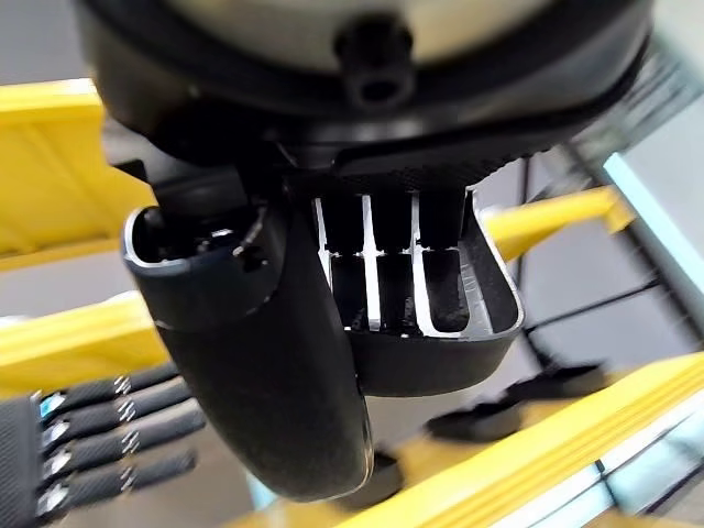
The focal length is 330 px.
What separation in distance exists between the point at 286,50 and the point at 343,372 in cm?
6.0

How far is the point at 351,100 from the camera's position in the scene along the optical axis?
0.168 ft

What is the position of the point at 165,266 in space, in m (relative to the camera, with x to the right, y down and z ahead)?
(-0.032, -0.002, 0.056)

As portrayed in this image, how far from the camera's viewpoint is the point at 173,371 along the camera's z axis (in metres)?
0.255

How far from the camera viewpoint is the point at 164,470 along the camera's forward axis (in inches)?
8.44

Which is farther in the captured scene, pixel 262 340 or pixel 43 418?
pixel 43 418

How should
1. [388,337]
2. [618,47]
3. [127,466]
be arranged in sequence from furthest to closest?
1. [127,466]
2. [388,337]
3. [618,47]

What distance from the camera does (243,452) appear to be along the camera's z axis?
0.075 meters

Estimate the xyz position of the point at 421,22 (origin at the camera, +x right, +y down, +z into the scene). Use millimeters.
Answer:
(10, -35, 45)

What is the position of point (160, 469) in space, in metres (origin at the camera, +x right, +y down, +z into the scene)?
(-0.124, 0.125, 0.213)

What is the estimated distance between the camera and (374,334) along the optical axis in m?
0.088

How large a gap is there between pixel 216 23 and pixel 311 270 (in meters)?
0.040

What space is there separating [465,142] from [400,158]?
1.2cm

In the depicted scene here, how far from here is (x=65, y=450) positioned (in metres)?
0.207

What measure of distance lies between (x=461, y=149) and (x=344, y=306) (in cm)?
6.0

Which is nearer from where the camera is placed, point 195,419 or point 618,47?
point 618,47

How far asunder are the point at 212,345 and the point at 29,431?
9.99 inches

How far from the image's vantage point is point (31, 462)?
0.654ft

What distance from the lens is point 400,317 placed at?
10.5 centimetres

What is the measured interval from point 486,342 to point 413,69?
0.248ft

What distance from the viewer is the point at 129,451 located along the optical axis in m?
0.212

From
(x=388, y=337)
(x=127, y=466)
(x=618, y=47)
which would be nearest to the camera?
(x=618, y=47)
